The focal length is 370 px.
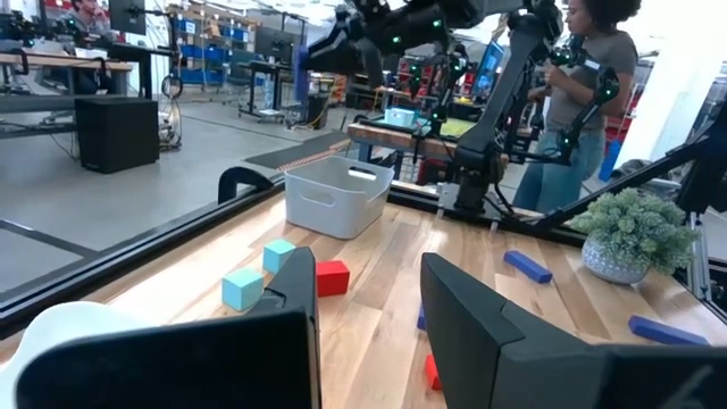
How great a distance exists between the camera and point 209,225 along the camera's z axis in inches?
20.76

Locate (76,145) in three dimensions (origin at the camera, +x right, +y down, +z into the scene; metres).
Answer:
(-2.501, -0.536, 3.146)

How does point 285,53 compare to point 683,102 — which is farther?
point 285,53

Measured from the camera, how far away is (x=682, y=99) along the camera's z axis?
323.2cm

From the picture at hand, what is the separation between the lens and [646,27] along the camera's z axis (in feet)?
10.868

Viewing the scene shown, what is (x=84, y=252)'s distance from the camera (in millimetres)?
1905

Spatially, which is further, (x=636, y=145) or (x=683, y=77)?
(x=636, y=145)

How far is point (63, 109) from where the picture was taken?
288.9cm

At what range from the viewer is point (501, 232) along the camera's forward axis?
0.712 metres

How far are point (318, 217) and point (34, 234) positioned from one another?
2256 mm

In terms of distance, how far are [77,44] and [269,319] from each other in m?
3.549

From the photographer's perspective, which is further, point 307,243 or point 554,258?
point 554,258

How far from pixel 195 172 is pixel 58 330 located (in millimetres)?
3399

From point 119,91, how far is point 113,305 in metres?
3.835

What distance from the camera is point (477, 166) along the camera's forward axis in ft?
2.313

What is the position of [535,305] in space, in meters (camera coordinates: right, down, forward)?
(0.221, 0.126, 0.476)

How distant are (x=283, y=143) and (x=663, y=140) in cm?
385.6

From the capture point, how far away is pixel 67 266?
5.856 ft

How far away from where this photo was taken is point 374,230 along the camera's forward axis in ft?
2.048

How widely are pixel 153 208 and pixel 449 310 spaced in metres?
2.858

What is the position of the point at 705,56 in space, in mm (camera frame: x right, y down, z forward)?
(2879, -1285, 3089)

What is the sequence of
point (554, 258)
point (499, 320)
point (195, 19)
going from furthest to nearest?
point (195, 19) > point (554, 258) > point (499, 320)

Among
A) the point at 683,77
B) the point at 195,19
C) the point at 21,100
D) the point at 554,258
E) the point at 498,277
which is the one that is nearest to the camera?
the point at 498,277
